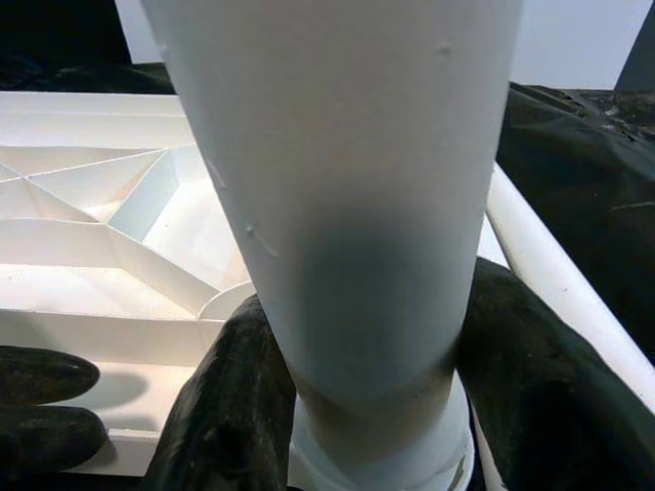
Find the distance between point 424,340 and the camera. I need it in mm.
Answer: Around 63 millimetres
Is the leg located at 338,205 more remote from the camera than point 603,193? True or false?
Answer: False
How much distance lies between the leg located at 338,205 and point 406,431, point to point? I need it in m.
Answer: Around 0.052 metres
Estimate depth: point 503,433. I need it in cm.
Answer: Around 6.3 centimetres
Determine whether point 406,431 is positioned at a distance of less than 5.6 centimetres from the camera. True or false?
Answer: False
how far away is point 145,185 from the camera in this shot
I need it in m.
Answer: Around 0.271 metres
